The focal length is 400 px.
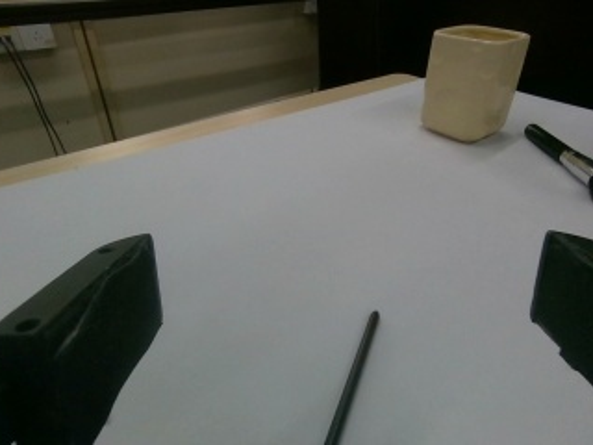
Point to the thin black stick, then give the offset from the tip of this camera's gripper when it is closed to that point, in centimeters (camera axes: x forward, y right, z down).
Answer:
[353, 381], offset (9.2, 1.7, 7.4)

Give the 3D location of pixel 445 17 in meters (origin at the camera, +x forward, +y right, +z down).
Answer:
(1.211, 0.456, -0.626)

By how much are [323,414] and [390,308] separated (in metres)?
0.082

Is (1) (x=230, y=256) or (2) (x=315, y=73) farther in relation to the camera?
(2) (x=315, y=73)

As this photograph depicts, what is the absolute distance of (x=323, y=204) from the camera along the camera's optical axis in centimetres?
34.6

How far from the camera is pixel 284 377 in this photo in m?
0.211

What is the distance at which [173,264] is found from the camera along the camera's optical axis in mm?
284

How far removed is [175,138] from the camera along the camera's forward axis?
0.519 metres

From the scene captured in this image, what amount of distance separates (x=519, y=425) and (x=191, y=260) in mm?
218

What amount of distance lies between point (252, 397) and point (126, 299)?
14.3 cm

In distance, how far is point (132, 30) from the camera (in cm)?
134.5

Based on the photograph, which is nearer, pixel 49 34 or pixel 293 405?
pixel 293 405

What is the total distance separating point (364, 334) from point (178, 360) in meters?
0.104

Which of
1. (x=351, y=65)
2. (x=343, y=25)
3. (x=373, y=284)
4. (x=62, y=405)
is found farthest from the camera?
(x=351, y=65)

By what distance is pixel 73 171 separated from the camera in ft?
1.299

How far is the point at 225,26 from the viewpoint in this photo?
1.528 metres

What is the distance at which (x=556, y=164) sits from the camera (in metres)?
0.409

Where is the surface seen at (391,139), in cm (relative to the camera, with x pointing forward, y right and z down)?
(45.6, 10.9, -9.4)
